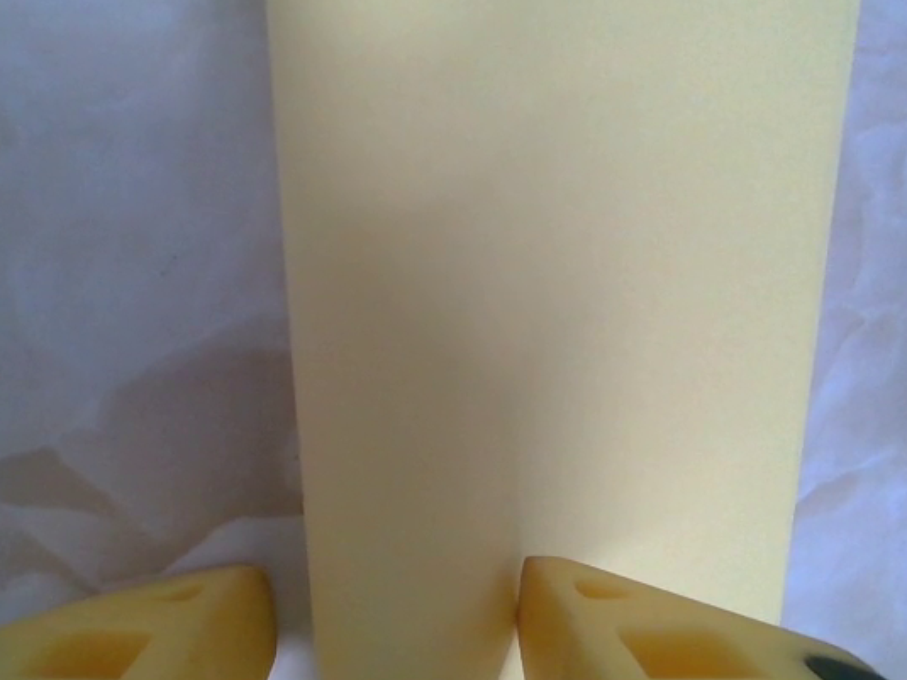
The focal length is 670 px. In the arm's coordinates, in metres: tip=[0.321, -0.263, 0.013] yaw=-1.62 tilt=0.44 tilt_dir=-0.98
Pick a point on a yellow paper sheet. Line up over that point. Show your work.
Yellow paper sheet: pixel (558, 144)
Where the gripper would land: (384, 585)
Gap right in the picture: about 0.024 m
Gap up in the picture: about 0.061 m
Picture right, in the arm's axes = (cos(yaw), sin(yaw)) = (cos(-1.62), sin(-1.62)) = (-0.049, -0.999)
Picture up, in the arm's axes = (-sin(yaw), cos(yaw)) = (0.999, -0.049)
Move = gap right * picture right + gap up * picture up = 0.024 * (-0.049, -0.999) + 0.061 * (0.999, -0.049) = (0.060, -0.027) m
New position = tip + move = (0.321, -0.263) + (0.060, -0.027) = (0.381, -0.290) m
Length of the move = sqrt(0.060^2 + (-0.027)^2) = 0.066 m
Lined up already (within 0.02 m)? 0.066 >= 0.02, so no
